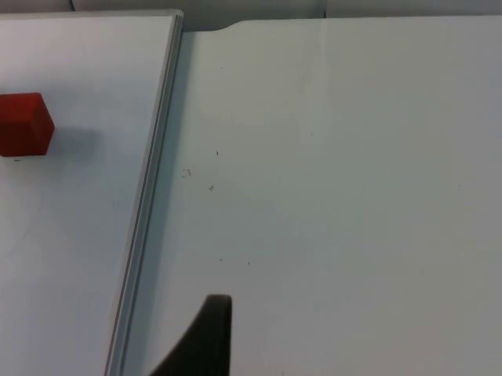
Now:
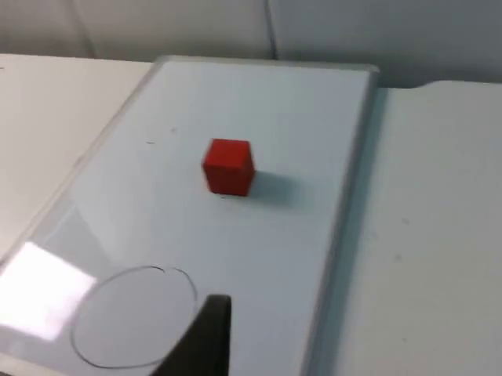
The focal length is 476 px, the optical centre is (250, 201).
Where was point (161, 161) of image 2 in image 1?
out of view
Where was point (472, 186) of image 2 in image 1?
[279, 118]
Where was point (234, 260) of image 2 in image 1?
[39, 226]
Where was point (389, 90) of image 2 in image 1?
[195, 34]
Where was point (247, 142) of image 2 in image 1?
[38, 94]
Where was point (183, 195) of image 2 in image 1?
out of view
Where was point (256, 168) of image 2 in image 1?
[54, 124]
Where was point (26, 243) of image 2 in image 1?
out of view
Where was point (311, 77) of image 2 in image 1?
[112, 25]
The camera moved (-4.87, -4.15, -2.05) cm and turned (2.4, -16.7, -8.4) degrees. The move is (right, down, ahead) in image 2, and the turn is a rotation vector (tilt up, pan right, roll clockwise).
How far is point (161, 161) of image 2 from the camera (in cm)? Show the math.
Same point in image 1: out of view, so can't triangulate
Estimated depth: about 67.2 cm
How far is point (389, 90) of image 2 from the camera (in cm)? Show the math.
Same point in image 1: (195, 34)
Lens distortion: small
Without the rotation = (195, 34) rotated by (-2.4, 16.7, 8.4) degrees = (358, 58)
Parallax in y = 58 - 90 = -32 px
Pixels from centre = 58 - 201 = -143 px
Depth = (focal length * move down - pixels from centre * move ahead) / parallax = (476 * (-4.15) - (-143) * (-2.05)) / (-32) = (-1975.4 - 293.15) / (-32) = -2268.55 / (-32) = 70.9 cm
